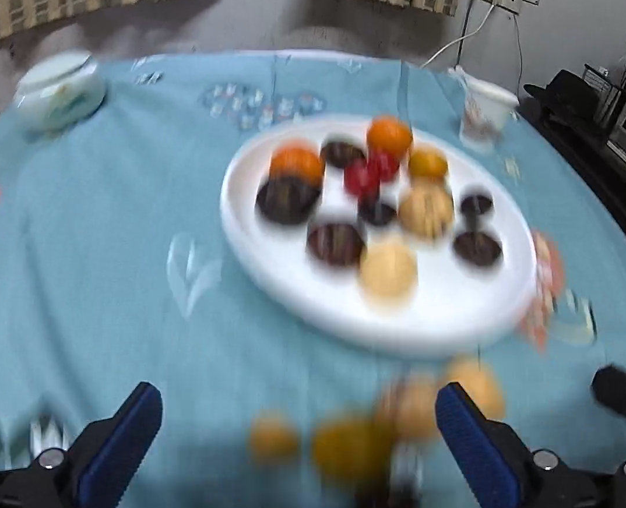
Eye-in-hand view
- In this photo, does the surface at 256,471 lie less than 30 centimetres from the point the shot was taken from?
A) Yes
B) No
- A) Yes
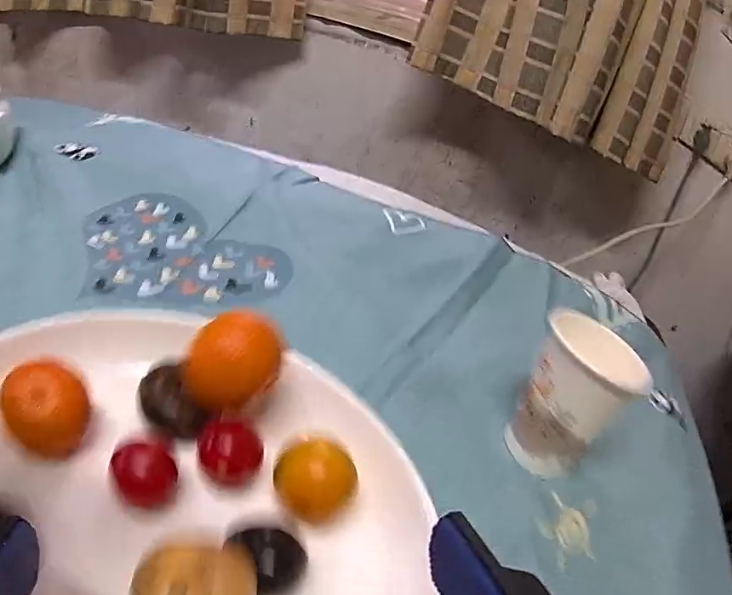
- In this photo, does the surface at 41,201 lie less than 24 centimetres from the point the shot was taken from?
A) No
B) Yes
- A) No
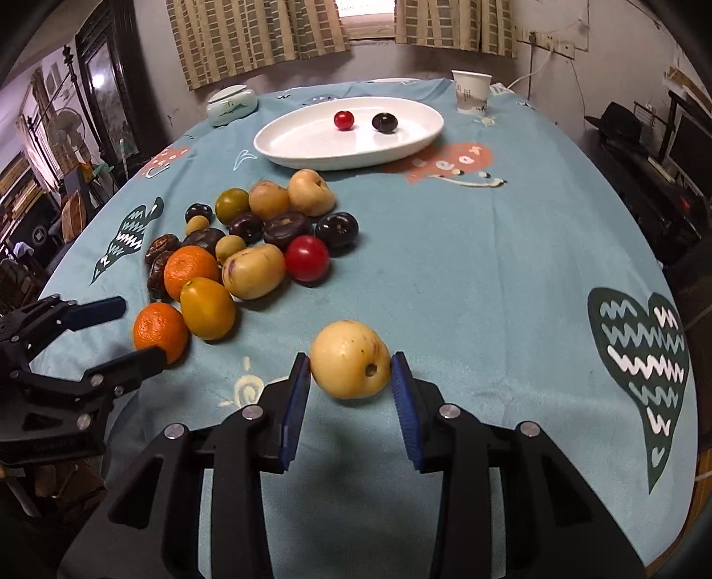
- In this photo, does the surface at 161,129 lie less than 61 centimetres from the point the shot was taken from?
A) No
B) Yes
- A) No
